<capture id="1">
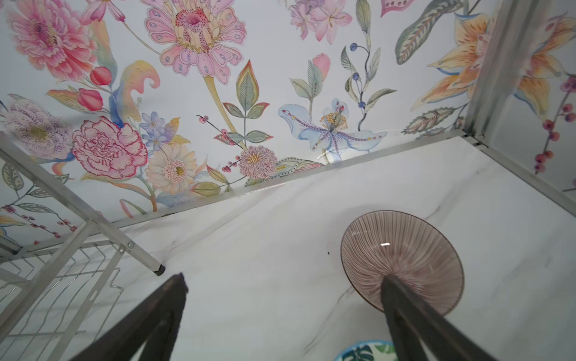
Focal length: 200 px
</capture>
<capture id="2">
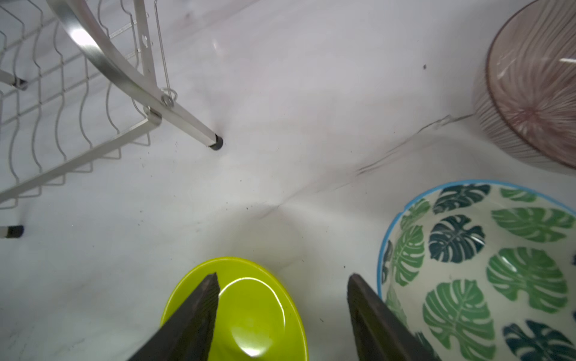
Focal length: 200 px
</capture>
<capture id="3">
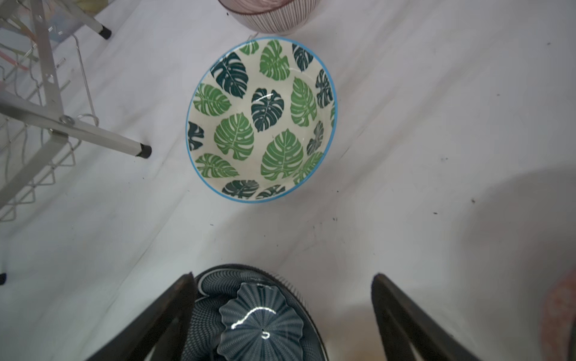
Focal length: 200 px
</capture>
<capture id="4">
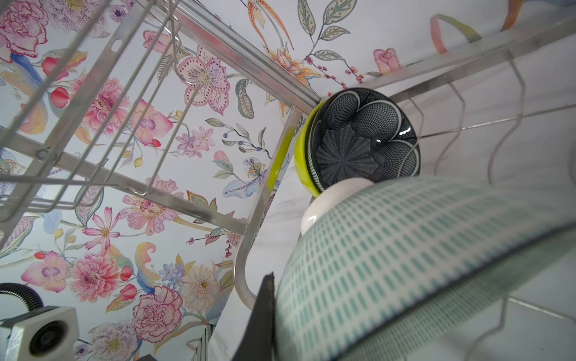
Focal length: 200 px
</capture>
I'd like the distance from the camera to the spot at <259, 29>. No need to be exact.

The camera is separated from the spot at <259, 29> by 48 cm.

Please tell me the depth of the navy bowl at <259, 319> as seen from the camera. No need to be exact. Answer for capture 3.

The distance between the camera and the navy bowl at <259, 319> comes out to 17 cm.

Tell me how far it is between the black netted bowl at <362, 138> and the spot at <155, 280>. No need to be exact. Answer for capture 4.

The distance from the black netted bowl at <362, 138> to the spot at <155, 280> is 65 cm.

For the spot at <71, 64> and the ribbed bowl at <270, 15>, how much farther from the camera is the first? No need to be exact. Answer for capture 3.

The depth of the spot at <71, 64> minus the depth of the ribbed bowl at <270, 15> comes out to 19 cm.

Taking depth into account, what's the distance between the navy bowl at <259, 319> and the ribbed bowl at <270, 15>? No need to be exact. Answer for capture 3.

A straight line from the navy bowl at <259, 319> to the ribbed bowl at <270, 15> would be 23 cm long.

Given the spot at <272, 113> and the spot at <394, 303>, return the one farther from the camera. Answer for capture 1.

Of the spot at <272, 113> and the spot at <394, 303>, the one sitting further away is the spot at <272, 113>.

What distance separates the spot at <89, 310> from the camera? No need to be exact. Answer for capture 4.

Measured from the camera, the spot at <89, 310> is 53 cm away.

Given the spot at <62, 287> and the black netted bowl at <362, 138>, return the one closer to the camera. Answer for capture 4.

Depth-wise, of the spot at <62, 287> and the black netted bowl at <362, 138>, the nearer is the black netted bowl at <362, 138>.

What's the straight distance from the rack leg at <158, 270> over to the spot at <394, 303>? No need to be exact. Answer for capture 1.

Measured point to point, the rack leg at <158, 270> and the spot at <394, 303> are 39 cm apart.

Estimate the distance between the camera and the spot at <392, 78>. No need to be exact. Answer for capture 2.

The spot at <392, 78> lies at roughly 20 cm from the camera.

